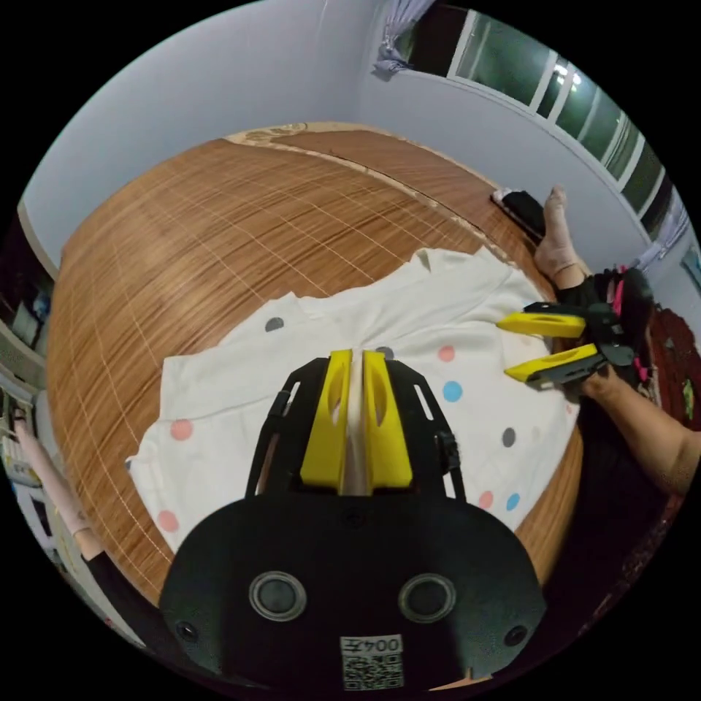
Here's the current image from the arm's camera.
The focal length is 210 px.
- true distance the spot at 482,237 to the spot at 388,174: 356 millimeters
- lens-to-spot at 482,237 distance: 444 millimeters
- range the spot at 431,285 to the spot at 187,334: 356 millimeters
